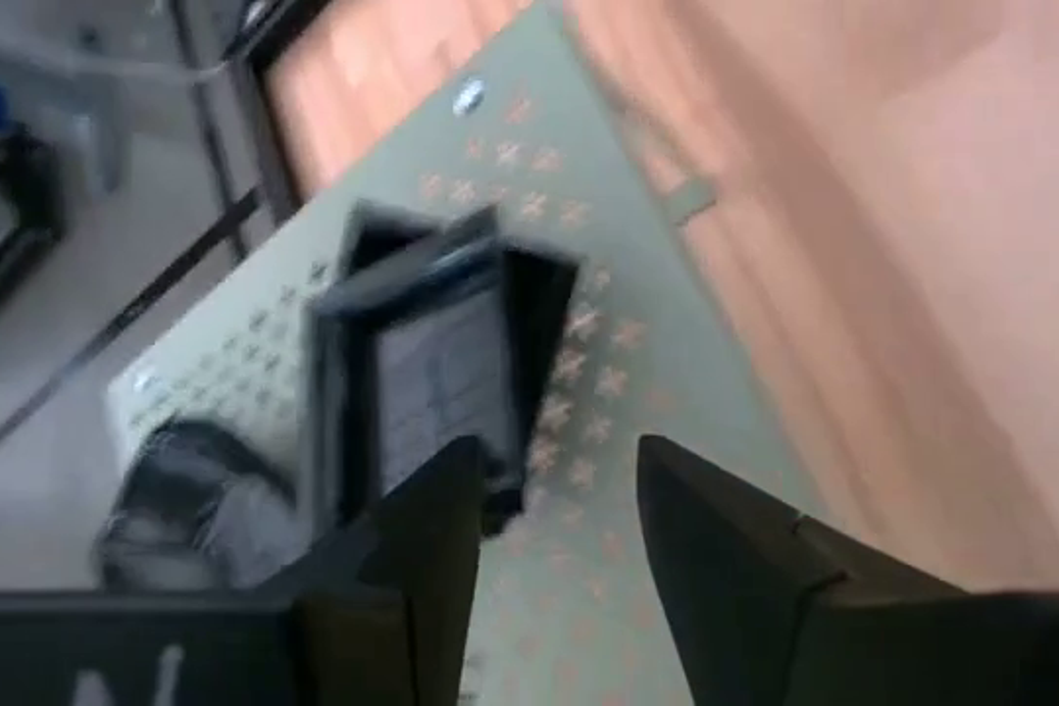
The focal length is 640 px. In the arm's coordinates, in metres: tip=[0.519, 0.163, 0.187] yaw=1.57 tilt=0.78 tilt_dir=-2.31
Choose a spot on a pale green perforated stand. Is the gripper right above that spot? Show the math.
Pale green perforated stand: at (659, 336)
Where the gripper would land: (801, 459)
Offset right in the picture: about 0.005 m, ignoring height (the point only appears left of the landing spot because of the viewpoint)
Offset up in the picture: about 0.027 m
Picture right, in the arm's axes = (cos(yaw), sin(yaw)) = (cos(1.57), sin(1.57)) = (0.001, 1.000)
Picture up, in the arm's axes = (-sin(yaw), cos(yaw)) = (-1.000, 0.001)
Move = offset right * picture right + offset up * picture up = 0.005 * (0.001, 1.000) + 0.027 * (-1.000, 0.001) = (-0.027, 0.005) m
Goal = tip + move = (0.519, 0.163) + (-0.027, 0.005) = (0.492, 0.168) m
Distance to move = sqrt((-0.027)^2 + 0.005^2) = 0.027 m
Lined up (within 0.02 m)? 0.027 >= 0.02, so no
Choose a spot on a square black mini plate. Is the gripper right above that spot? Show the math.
Square black mini plate: at (432, 373)
Where the gripper would land: (801, 459)
Offset right in the picture: about -0.038 m
Offset up in the picture: about 0.020 m
Picture right, in the arm's axes = (cos(yaw), sin(yaw)) = (cos(1.57), sin(1.57)) = (0.001, 1.000)
Picture up, in the arm's axes = (-sin(yaw), cos(yaw)) = (-1.000, 0.001)
Move = offset right * picture right + offset up * picture up = -0.038 * (0.001, 1.000) + 0.020 * (-1.000, 0.001) = (-0.020, -0.038) m
Goal = tip + move = (0.519, 0.163) + (-0.020, -0.038) = (0.499, 0.125) m
Distance to move = sqrt((-0.020)^2 + (-0.038)^2) = 0.043 m
Lined up (within 0.02 m)? 0.043 >= 0.02, so no
